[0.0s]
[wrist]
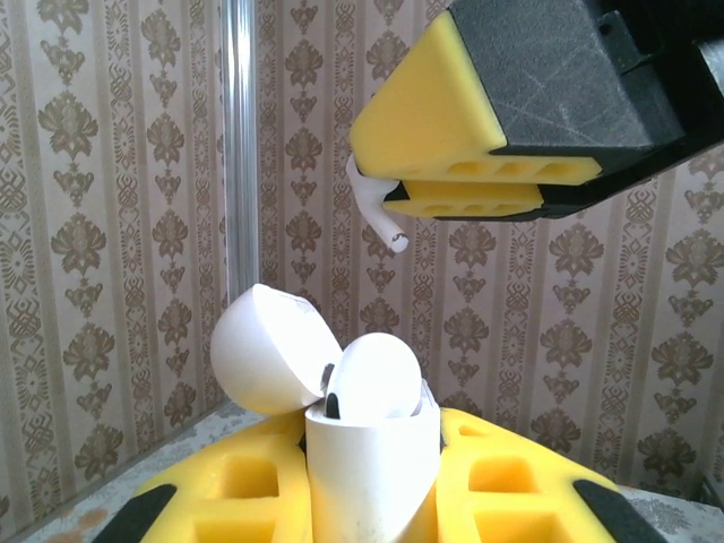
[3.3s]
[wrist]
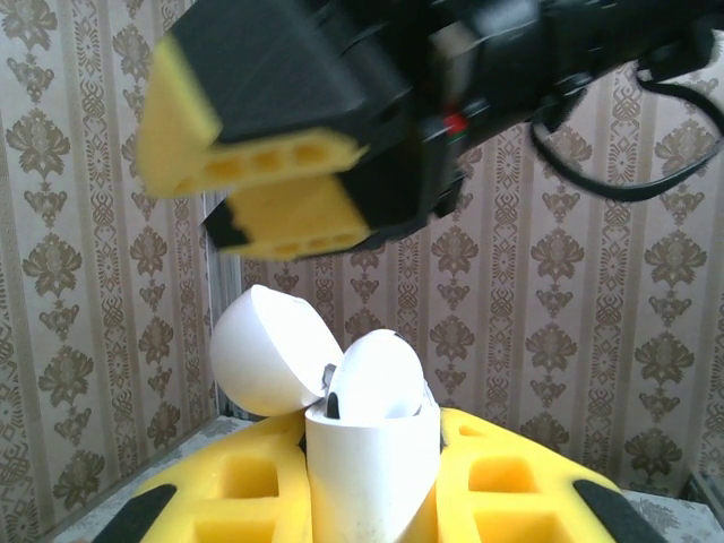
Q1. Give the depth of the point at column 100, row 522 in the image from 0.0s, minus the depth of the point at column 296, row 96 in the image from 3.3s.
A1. 37.4 cm

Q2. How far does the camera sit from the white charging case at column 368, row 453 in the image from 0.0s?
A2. 6.0 cm

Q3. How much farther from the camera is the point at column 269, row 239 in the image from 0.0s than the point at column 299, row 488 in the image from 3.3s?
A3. 71.9 cm

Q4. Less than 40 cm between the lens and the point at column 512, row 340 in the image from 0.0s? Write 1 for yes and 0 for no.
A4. 0

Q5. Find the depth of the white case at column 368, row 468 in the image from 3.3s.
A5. 6.0 cm

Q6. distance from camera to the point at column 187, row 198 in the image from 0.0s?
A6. 67.7 cm

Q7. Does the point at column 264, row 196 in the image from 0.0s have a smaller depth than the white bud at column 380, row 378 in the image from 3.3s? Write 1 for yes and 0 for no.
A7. 0

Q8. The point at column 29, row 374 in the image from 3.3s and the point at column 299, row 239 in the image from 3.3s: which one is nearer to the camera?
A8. The point at column 299, row 239 in the image from 3.3s

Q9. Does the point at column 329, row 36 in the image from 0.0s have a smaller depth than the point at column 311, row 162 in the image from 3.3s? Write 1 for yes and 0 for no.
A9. 0

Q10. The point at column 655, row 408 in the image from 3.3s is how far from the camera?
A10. 59.3 cm

